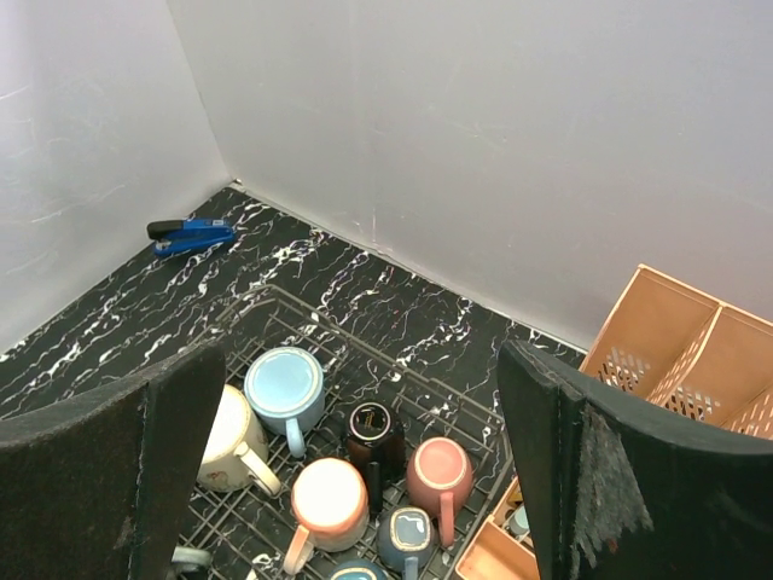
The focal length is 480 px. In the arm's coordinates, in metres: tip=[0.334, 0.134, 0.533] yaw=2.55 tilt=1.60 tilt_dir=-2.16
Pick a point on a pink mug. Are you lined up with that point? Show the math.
Pink mug: pixel (439, 477)
Where the gripper would land if lowered straight down: below the image
Offset right in the image ≈ 0.052 m
Offset up in the image ≈ 0.106 m
Image right, in the arm's axes = (cos(yaw), sin(yaw)) = (cos(2.55), sin(2.55)) = (-0.830, 0.558)
Image up, in the arm's axes = (-sin(yaw), cos(yaw)) = (-0.558, -0.830)
Move = offset right · image right + offset up · image up = 0.052 · (-0.830, 0.558) + 0.106 · (-0.558, -0.830) = (-0.102, -0.059) m
Goal = tip + move = (0.334, 0.134) + (-0.102, -0.059) = (0.232, 0.075) m
Distance to move = √((-0.102)² + (-0.059)²) = 0.118 m
Lined up (within 0.02 m)? 0.118 ≥ 0.02, so no
